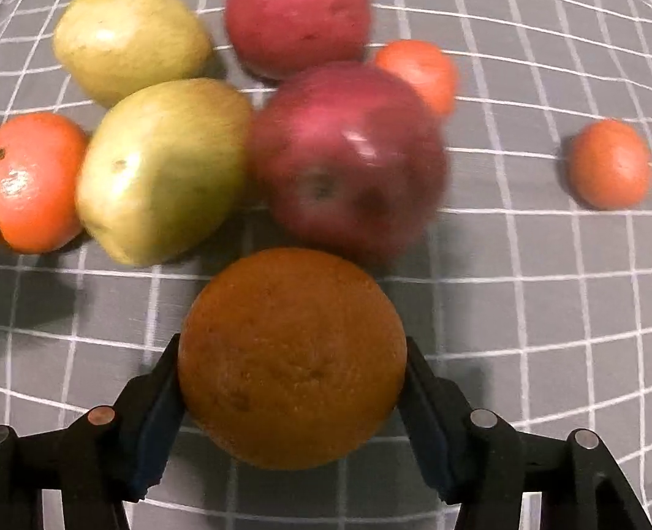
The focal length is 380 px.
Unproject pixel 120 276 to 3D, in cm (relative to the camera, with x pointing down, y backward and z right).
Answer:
(0.6, -15.6, -9.4)

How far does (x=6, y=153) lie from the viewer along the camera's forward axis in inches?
4.14

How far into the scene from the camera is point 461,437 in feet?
0.236

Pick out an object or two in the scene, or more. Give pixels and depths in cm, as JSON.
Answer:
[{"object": "dull orange", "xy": [291, 357], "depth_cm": 8.2}]

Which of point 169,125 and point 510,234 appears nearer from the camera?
point 169,125

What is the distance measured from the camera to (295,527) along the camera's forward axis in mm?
128

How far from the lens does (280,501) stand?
131mm

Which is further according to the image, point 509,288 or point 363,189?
point 509,288

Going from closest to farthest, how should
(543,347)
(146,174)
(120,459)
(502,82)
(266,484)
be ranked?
(120,459) < (146,174) < (266,484) < (543,347) < (502,82)

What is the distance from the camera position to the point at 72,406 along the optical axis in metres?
0.134

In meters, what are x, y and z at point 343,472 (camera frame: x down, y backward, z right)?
(0.083, -0.135, 0.008)

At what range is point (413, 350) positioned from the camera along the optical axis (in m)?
0.106

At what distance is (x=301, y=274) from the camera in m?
0.093

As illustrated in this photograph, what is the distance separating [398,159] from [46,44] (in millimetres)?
248

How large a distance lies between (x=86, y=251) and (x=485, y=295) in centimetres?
18.9

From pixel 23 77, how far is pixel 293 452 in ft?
0.865

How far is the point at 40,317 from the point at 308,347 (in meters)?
0.148

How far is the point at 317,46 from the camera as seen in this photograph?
14.8 centimetres
